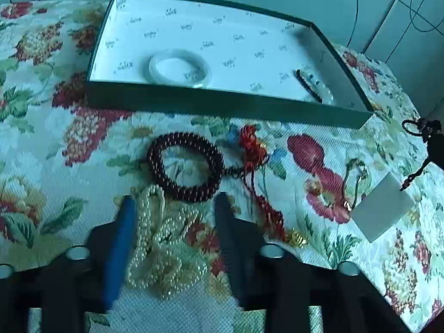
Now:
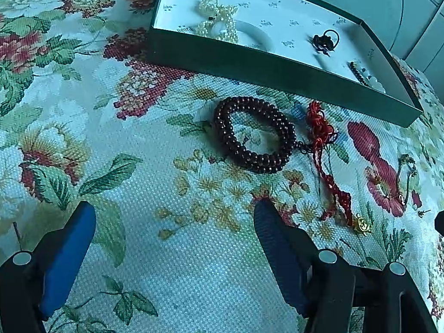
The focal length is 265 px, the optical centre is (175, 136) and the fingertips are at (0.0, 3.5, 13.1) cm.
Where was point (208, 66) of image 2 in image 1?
[144, 104]
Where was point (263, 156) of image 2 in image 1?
[192, 188]
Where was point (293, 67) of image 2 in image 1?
[225, 96]
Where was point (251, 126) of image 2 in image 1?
[184, 158]
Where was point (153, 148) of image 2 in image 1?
[96, 190]
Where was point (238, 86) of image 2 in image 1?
[174, 119]
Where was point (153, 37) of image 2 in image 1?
[90, 87]
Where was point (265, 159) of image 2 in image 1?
[193, 191]
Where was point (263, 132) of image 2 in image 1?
[195, 162]
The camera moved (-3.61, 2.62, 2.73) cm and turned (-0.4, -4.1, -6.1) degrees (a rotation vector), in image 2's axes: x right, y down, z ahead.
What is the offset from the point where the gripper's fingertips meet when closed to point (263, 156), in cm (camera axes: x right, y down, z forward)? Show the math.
In image 1: (192, 188)
Lens distortion: too large to triangulate
Depth ≈ 16.8 cm
Right of the camera ≈ 5.9 cm
Down from the camera ≈ 1.3 cm
Offset = (right, down, depth) - fingertips = (5.9, 1.3, 16.8) - (0.0, 3.5, 13.1) = (5.9, -2.2, 3.7) cm
Between the fingers? no
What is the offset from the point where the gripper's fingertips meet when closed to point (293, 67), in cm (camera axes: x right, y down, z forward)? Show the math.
In image 1: (225, 96)
Lens distortion: too large to triangulate
Depth ≈ 20.0 cm
Right of the camera ≈ 9.9 cm
Down from the camera ≈ -5.8 cm
Offset = (right, down, depth) - fingertips = (9.9, -5.8, 20.0) - (0.0, 3.5, 13.1) = (9.9, -9.3, 6.9) cm
Between the fingers? no
